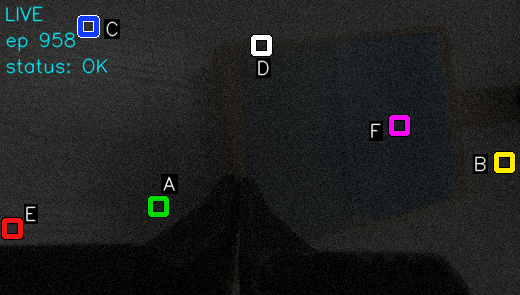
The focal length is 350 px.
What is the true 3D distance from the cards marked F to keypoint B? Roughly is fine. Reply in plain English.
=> Around 9 centimetres.
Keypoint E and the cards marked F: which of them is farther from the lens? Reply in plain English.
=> Farther: the cards marked F
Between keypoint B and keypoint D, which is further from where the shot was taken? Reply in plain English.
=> keypoint B
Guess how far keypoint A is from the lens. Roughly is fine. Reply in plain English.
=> Keypoint A sits about 17 centimetres away.
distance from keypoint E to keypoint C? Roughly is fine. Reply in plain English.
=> My estimate is 9 centimetres.
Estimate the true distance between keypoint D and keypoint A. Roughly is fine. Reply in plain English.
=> ~9 centimetres
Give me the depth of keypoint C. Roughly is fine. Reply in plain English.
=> Keypoint C sits about 15 centimetres away.
